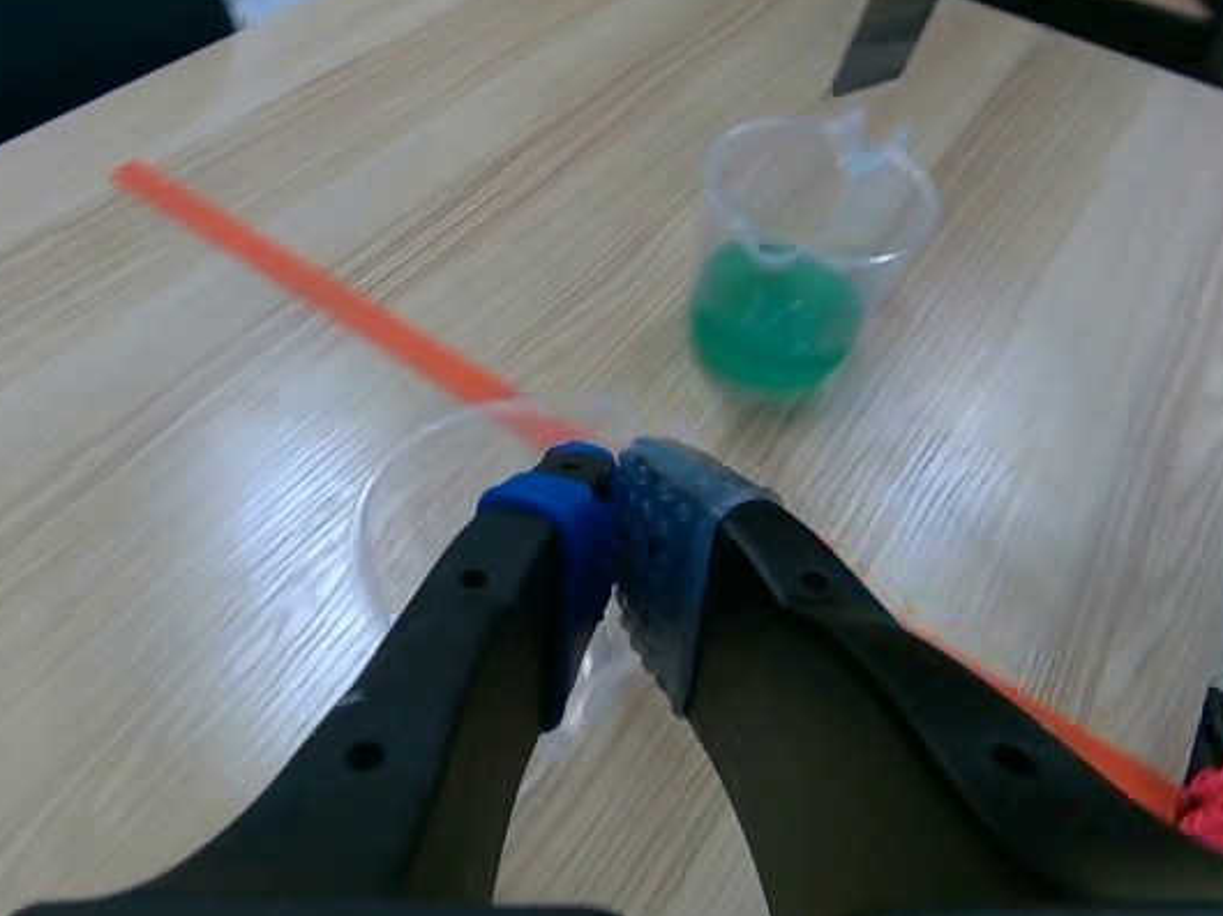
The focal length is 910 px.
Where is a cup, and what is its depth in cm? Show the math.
Location: (818, 211)
Endpoints: (803, 393), (827, 122)
Size in pixels = √((827 − 803)² + (393 − 122)²) = 272 px
True size ≈ 11.5 cm
Distance from the camera = focal length × true size / size in pixels = 910 × 11.5 / 272 = 38.5 cm
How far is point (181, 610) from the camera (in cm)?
32.1
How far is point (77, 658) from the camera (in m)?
0.307
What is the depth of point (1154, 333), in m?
0.453
